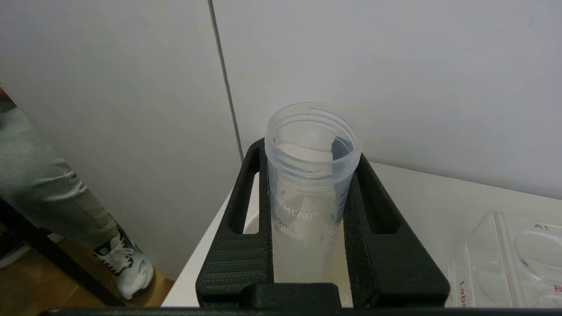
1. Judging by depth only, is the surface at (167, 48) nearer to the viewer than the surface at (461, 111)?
No.
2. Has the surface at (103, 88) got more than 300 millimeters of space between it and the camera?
Yes.
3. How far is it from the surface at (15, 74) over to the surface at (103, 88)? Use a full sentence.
The distance of the surface at (15, 74) from the surface at (103, 88) is about 178 millimeters.
